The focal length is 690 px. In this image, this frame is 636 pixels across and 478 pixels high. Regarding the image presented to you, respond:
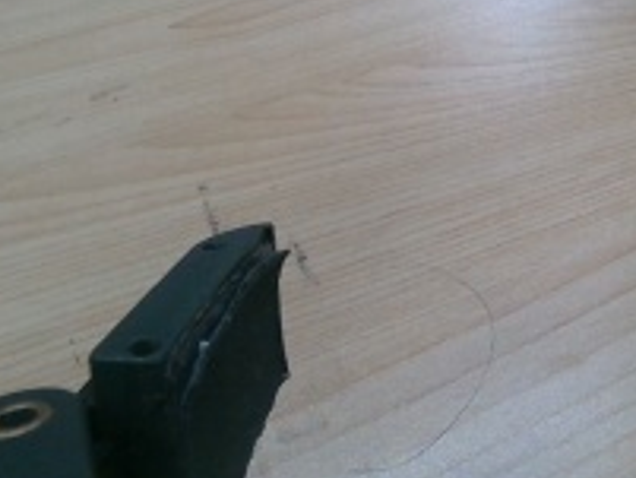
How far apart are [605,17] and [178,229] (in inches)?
6.96

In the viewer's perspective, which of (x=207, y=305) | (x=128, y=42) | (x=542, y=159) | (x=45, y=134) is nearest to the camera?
(x=207, y=305)

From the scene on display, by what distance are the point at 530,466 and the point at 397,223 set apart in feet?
0.262

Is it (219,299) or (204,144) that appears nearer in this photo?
(219,299)

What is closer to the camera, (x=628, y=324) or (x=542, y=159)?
(x=628, y=324)

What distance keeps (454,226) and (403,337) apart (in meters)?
0.040

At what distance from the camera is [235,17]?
0.876ft

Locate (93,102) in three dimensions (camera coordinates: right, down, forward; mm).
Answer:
(-74, -46, 247)

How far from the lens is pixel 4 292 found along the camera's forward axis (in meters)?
0.206

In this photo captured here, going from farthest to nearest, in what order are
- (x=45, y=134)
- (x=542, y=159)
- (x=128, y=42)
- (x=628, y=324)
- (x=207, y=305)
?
(x=128, y=42), (x=45, y=134), (x=542, y=159), (x=628, y=324), (x=207, y=305)

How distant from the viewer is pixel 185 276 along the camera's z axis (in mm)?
89

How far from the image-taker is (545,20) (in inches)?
9.94

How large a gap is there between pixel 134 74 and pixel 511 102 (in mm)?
132

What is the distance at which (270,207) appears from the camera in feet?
0.700

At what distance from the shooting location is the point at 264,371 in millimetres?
98

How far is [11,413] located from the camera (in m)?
0.073

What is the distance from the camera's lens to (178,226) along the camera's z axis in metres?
0.213

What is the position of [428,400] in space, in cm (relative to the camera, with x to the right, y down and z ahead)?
(2.8, 4.1, 17.3)

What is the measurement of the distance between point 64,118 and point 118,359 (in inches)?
7.47

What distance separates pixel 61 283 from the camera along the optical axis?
20.6 centimetres

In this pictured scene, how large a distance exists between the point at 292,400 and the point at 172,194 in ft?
0.258

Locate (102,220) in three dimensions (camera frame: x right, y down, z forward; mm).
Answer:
(-62, -6, 217)

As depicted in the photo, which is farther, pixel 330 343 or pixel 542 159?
pixel 542 159
